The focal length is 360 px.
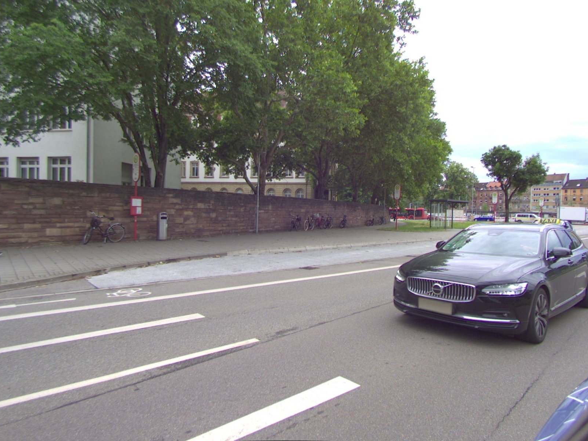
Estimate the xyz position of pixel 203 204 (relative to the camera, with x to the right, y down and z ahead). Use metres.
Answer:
(-4.58, -0.76, 18.20)

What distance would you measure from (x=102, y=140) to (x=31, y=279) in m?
16.7

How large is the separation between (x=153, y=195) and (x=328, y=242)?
8.21 metres

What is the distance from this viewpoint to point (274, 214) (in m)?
22.9

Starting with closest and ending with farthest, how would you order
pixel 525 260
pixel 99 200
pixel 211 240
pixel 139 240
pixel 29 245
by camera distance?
pixel 525 260 → pixel 29 245 → pixel 99 200 → pixel 139 240 → pixel 211 240

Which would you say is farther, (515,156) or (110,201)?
(515,156)

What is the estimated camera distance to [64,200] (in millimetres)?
13220

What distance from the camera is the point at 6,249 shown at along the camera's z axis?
11.5 m

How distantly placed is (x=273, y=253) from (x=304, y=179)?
1903 inches

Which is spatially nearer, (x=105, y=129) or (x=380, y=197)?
(x=105, y=129)

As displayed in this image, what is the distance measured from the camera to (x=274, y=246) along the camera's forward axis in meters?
14.9

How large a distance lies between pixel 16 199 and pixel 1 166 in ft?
47.2

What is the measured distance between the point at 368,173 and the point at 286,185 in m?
26.8

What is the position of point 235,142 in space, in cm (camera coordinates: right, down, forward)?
(-323, -409, 1972)

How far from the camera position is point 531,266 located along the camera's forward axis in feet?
15.5

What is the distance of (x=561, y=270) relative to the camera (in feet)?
17.3

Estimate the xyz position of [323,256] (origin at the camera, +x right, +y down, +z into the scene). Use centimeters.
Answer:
(110, 132, 1397)

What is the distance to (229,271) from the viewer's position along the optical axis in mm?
10231

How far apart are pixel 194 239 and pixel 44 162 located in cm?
1282

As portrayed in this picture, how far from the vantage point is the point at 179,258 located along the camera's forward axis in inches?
456

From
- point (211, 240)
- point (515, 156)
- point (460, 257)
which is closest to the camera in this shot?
point (460, 257)

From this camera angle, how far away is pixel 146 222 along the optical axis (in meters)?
15.8

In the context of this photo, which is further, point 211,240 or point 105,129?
point 105,129
